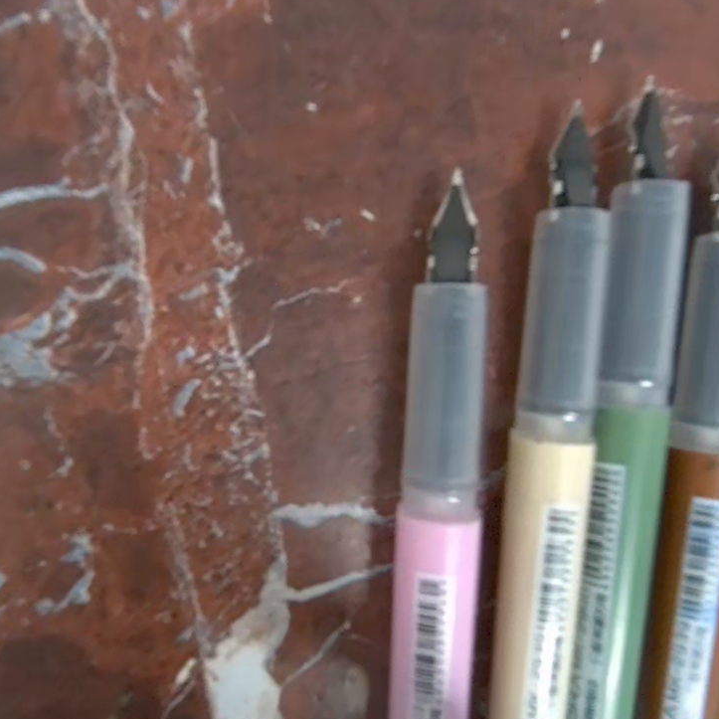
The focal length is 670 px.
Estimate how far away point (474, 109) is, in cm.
9.9
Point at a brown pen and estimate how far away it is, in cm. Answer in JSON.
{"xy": [707, 475], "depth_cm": 10.1}
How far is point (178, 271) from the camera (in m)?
0.09
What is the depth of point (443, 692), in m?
0.10
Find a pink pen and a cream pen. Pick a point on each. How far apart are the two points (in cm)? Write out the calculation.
Pink pen: at (435, 563), depth ≈ 9.3 cm
Cream pen: at (554, 454), depth ≈ 9.5 cm
Difference across the image ≈ 2.2 cm
Depth difference = 9.5 − 9.3 = 0.2 cm
Total distance = √(difference across the image² + depth difference²) = √(2.2² + 0.2²) = 2.2 cm
